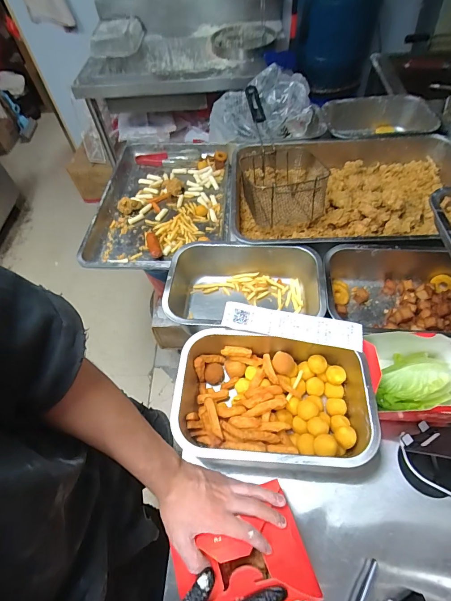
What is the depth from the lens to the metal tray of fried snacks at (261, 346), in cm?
54.4
